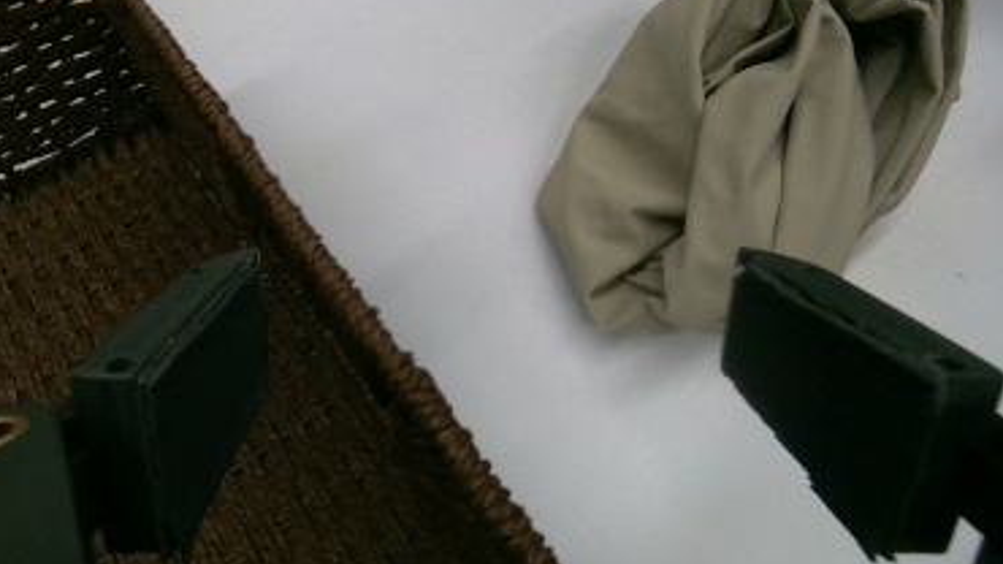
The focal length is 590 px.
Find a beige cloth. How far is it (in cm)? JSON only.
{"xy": [752, 139], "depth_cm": 21.7}
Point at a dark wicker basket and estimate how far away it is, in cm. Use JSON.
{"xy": [60, 172], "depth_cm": 28.5}
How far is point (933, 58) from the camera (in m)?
0.226
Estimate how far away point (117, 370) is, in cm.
6.5
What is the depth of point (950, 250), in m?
0.279
